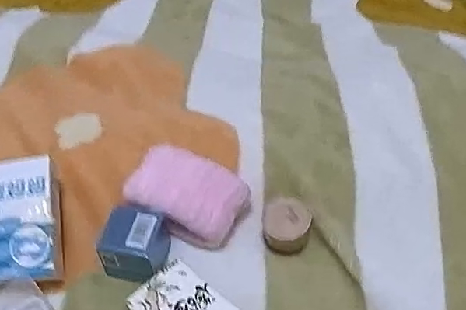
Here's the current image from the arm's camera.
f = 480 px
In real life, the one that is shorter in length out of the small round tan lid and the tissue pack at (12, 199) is the small round tan lid.
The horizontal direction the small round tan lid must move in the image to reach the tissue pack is left.
